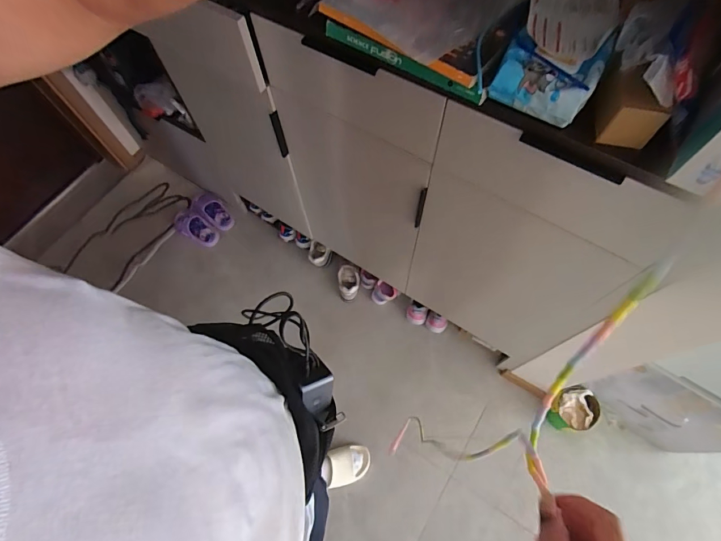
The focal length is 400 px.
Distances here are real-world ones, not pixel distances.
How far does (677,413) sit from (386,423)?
0.836m

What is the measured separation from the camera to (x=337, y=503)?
131.3 centimetres

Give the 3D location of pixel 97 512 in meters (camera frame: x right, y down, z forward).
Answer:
(-0.124, 0.114, 0.188)

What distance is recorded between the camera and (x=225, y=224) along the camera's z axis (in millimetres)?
1678

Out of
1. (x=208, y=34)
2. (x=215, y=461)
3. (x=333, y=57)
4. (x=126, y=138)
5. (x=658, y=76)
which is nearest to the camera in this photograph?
(x=215, y=461)

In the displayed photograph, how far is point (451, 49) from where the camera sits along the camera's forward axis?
1.836 ft

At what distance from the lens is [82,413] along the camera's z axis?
208 mm

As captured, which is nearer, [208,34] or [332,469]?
[208,34]

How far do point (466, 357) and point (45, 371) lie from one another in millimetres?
1376

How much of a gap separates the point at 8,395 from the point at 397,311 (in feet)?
4.571

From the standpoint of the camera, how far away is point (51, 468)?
180 mm

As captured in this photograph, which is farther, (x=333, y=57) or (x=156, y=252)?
(x=156, y=252)

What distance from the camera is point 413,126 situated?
28.12 inches

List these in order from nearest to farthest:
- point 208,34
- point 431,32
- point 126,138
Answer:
1. point 431,32
2. point 208,34
3. point 126,138

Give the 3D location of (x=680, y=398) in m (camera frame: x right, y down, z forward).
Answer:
(0.814, 0.327, 1.016)

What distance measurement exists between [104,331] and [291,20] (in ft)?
2.088

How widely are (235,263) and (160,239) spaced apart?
34.5 cm

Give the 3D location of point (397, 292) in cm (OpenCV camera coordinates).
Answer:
(14.0, 8.5, 151.3)

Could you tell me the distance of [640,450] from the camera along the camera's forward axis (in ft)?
4.441

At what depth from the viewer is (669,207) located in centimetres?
54.4

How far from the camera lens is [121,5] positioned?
254 mm

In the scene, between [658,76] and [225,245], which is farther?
[225,245]

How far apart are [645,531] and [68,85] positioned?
7.809ft
